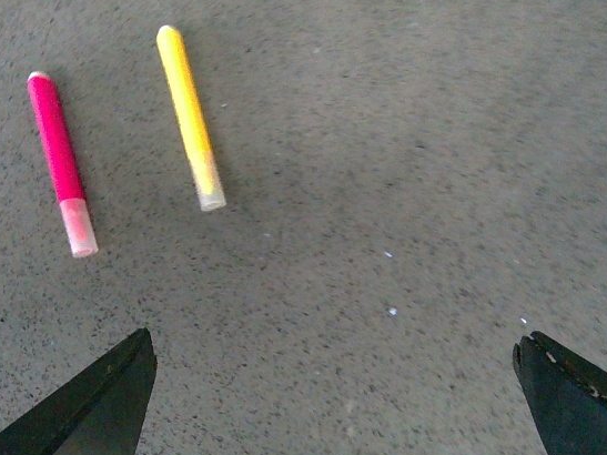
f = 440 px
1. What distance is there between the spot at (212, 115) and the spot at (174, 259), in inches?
Somewhere around 3.8in.
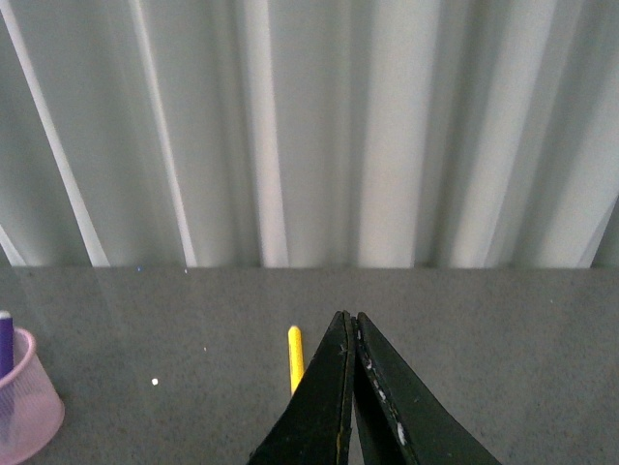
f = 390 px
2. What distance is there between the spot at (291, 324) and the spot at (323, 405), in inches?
Somewhere around 18.3in.
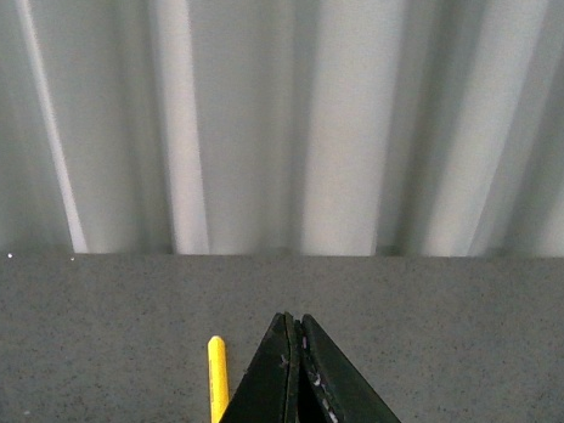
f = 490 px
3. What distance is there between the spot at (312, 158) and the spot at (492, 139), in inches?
Somewhere around 7.5in.
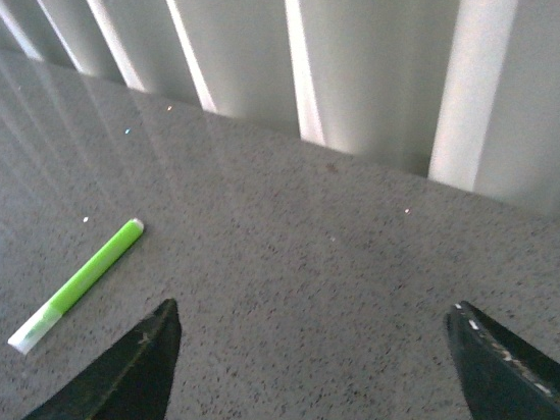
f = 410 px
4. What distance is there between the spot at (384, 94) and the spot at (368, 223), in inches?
Somewhere around 4.9in.
